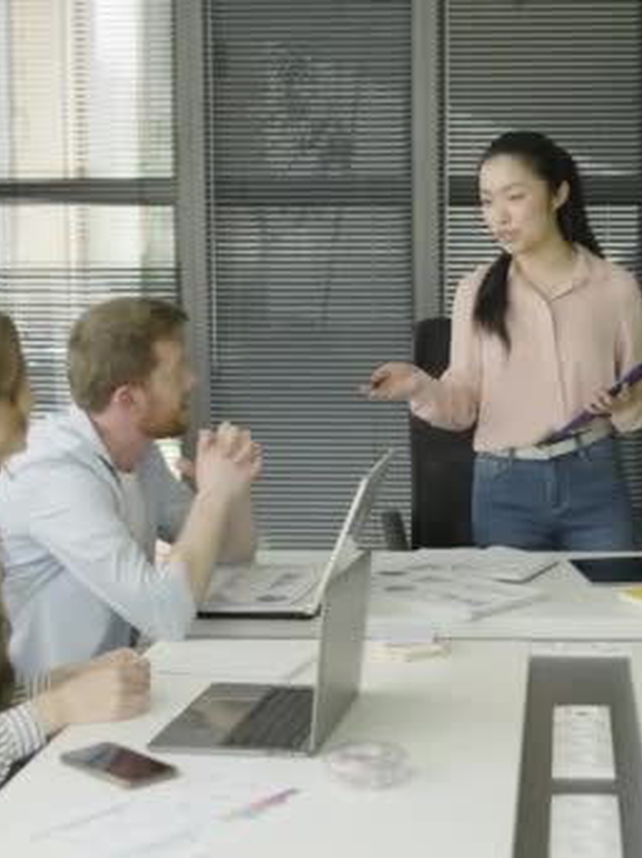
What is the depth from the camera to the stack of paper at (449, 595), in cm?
258.0
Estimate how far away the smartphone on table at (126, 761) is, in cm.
168.8
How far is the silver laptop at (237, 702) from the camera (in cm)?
184.5
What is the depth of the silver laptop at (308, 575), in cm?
257.2
